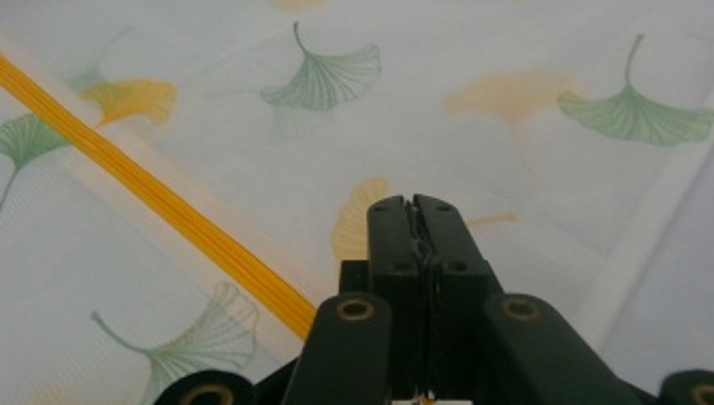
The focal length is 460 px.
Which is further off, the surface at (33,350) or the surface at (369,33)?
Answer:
the surface at (369,33)
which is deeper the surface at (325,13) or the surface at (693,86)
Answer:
the surface at (325,13)
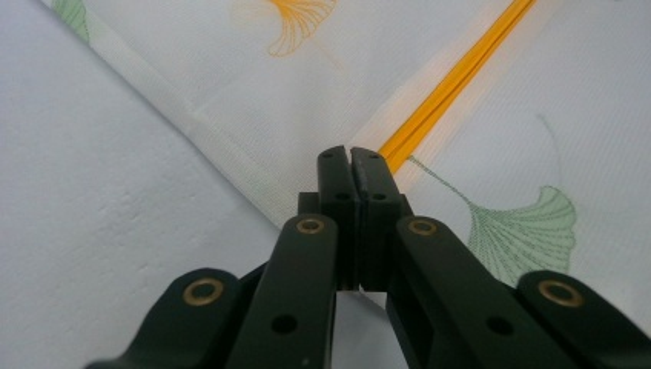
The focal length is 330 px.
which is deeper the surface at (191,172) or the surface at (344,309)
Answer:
the surface at (191,172)
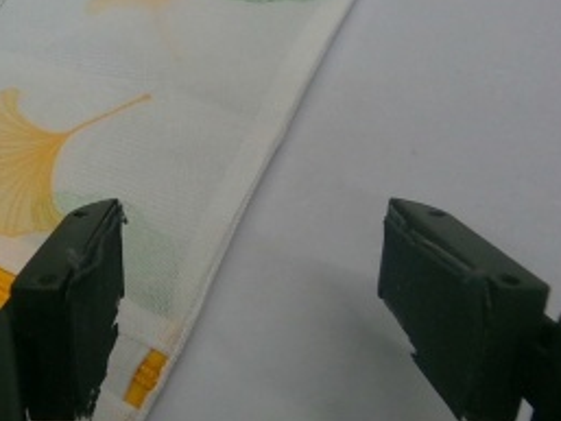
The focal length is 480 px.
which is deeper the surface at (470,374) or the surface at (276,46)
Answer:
the surface at (276,46)
